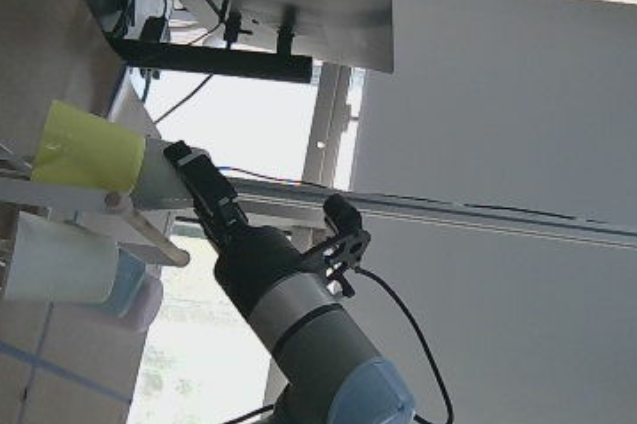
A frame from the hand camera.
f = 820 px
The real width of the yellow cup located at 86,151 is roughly 8.3 cm.
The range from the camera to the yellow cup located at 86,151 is 70.6 cm.
